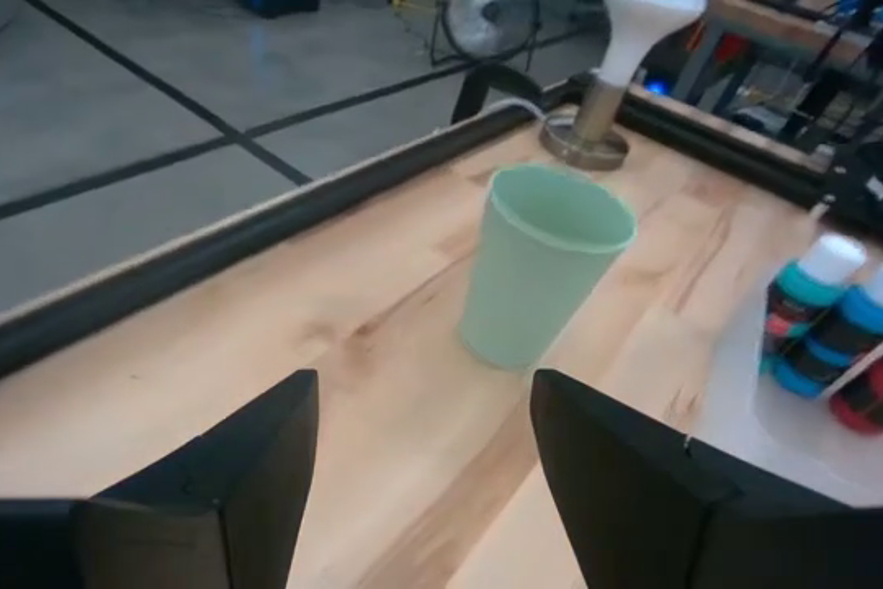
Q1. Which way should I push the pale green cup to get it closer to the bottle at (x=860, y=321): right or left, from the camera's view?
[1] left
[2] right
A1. 2

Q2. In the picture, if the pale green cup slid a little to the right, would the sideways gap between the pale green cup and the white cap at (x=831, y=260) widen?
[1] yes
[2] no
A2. 2

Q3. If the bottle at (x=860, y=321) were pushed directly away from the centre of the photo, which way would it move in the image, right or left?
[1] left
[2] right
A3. 2

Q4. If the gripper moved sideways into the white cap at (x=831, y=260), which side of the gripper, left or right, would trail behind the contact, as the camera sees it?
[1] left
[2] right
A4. 1

